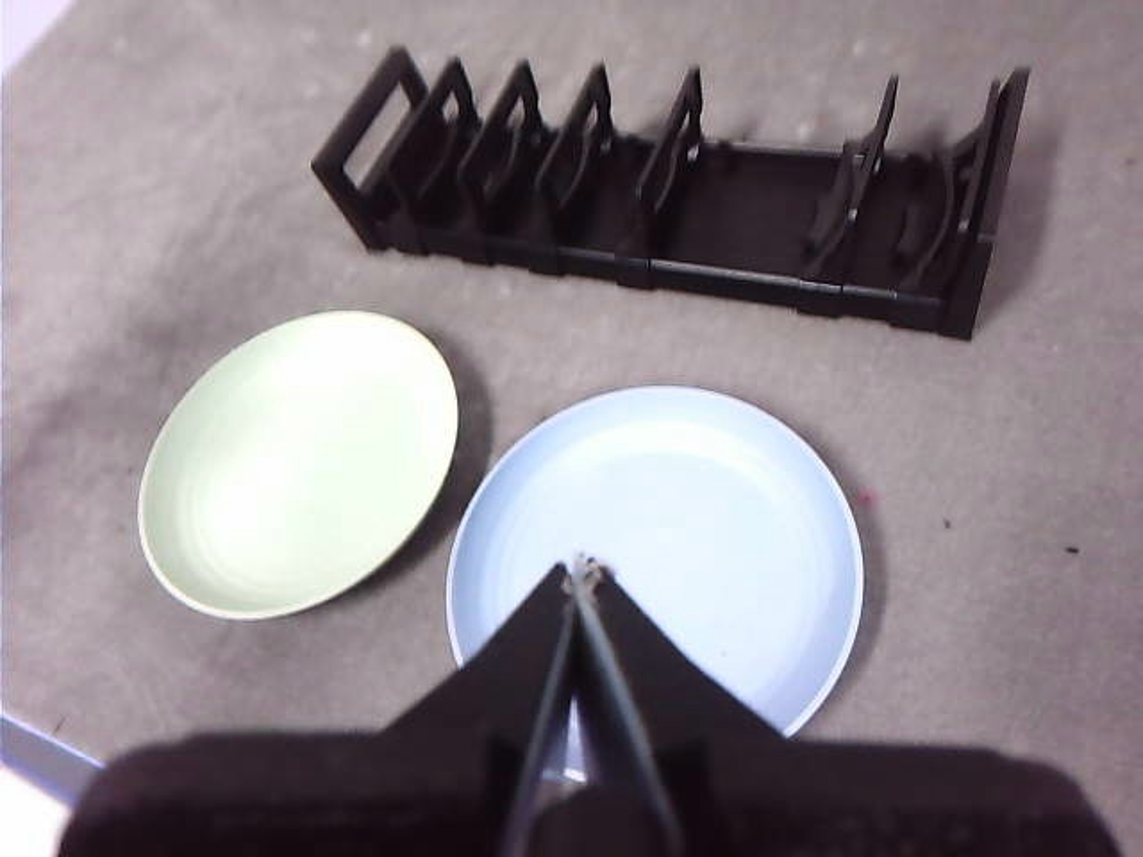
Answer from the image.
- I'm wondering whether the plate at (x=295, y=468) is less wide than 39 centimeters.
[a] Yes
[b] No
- [a] Yes
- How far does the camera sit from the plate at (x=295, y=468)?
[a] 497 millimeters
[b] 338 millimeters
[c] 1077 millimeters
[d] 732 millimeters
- [a] 497 millimeters
